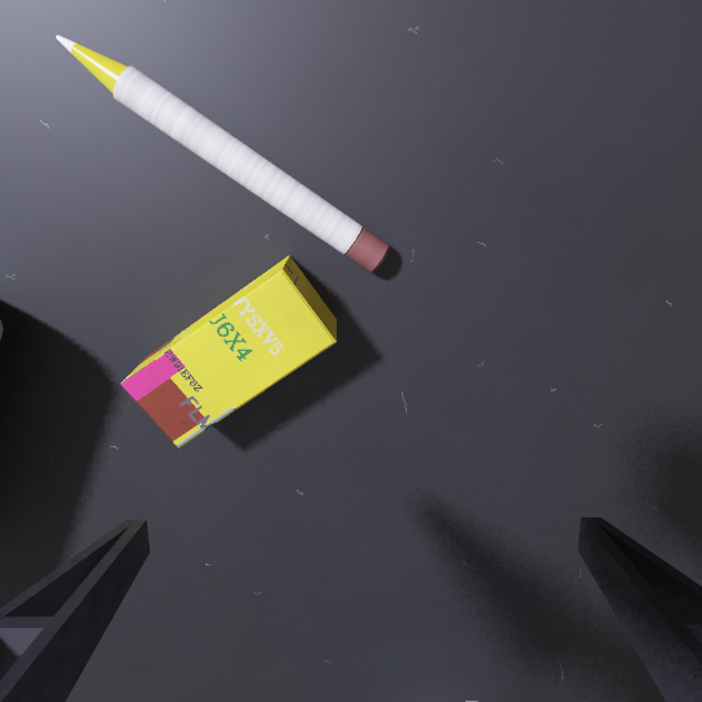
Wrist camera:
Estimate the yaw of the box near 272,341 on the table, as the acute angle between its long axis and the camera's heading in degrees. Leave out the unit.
59
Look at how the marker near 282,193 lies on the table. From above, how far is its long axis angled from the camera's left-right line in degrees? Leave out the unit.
34
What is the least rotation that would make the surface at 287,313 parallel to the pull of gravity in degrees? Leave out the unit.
90
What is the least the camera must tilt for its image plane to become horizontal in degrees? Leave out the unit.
19
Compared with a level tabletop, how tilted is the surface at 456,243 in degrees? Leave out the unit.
0
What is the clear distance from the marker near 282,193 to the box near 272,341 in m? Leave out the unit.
0.012
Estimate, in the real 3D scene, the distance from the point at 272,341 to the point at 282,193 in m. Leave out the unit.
0.048
